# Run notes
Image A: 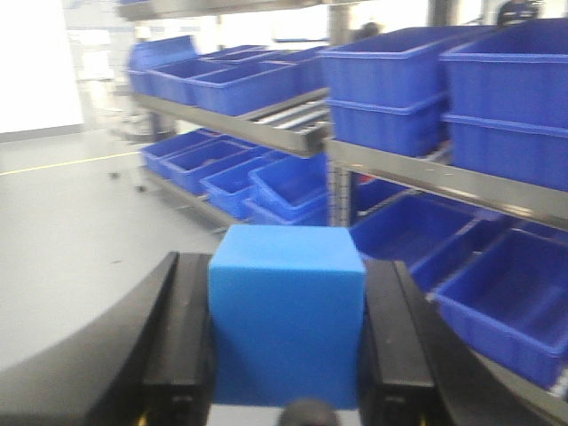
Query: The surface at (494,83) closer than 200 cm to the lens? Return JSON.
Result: {"result": true}
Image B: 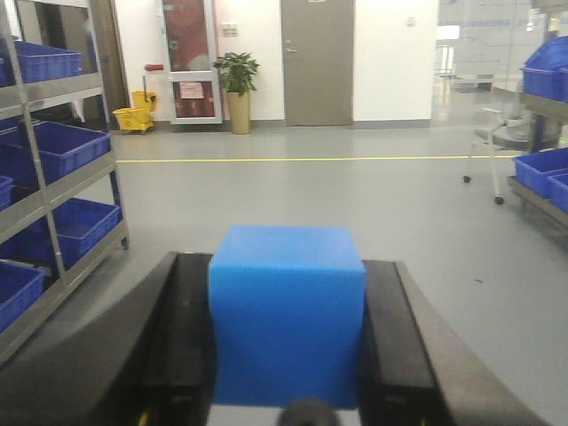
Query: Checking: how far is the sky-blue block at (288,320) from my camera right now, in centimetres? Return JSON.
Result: {"result_cm": 9.0}
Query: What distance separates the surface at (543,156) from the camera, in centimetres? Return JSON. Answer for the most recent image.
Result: {"result_cm": 252.2}
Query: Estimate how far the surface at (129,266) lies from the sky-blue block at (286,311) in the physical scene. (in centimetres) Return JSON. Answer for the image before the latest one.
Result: {"result_cm": 239.7}
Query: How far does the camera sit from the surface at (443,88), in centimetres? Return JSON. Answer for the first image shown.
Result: {"result_cm": 122.3}
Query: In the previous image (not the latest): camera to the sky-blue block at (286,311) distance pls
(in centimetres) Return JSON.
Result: {"result_cm": 9.2}
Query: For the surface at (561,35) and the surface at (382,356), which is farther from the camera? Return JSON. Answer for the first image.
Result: {"result": "surface at (561,35)"}
